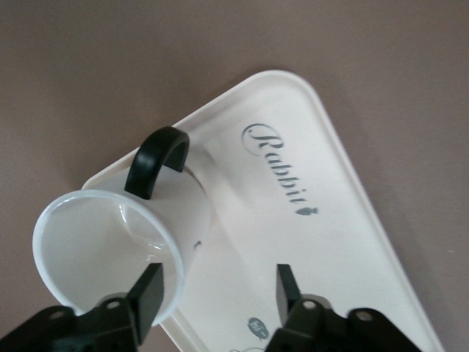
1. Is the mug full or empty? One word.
Empty
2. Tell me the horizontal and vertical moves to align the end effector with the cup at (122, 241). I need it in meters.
left by 0.087m, up by 0.003m
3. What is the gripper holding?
Nothing, its jaws are apart
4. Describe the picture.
A white mug with a black handle is by a pale tray with "Rabbit" printed on it, on a brownish surface, with two black gripper fingers in the foreground.
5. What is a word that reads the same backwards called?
A palindrome
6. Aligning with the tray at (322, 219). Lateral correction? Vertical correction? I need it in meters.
right by 0.079m, up by 0.024m
